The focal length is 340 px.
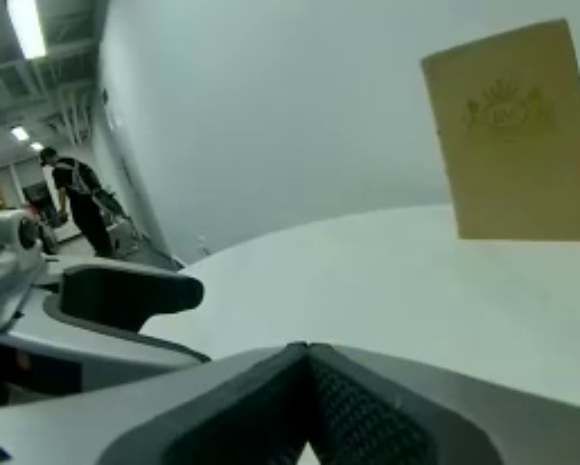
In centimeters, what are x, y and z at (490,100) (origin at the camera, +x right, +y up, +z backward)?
(19.9, 12.7, -28.9)

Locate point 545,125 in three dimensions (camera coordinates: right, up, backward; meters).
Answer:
(0.241, 0.095, -0.262)

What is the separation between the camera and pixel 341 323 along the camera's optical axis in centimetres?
32.0

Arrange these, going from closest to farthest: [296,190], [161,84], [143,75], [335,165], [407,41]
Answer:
[407,41], [335,165], [296,190], [161,84], [143,75]

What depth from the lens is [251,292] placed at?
45.5 cm

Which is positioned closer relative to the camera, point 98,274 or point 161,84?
point 98,274

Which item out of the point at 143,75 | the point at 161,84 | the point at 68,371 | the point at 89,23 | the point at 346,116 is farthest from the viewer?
the point at 89,23

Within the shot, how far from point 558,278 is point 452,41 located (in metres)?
0.353

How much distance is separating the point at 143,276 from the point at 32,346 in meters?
0.096

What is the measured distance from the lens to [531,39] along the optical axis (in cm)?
23.4

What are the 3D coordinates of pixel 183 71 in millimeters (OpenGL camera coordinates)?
(-441, 643, -1264)

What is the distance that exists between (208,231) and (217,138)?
691mm

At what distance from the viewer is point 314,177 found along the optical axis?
0.833 meters

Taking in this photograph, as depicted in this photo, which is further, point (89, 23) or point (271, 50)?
point (89, 23)

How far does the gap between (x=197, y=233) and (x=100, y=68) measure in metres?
2.392

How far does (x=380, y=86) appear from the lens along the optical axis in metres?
0.554

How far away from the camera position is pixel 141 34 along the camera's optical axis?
1568 millimetres

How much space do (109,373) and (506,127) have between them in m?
0.367

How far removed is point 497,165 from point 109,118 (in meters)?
4.044

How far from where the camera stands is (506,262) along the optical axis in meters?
0.307

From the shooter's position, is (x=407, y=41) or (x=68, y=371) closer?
(x=68, y=371)

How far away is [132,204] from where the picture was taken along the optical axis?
4119 mm

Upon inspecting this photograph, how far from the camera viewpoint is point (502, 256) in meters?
0.321
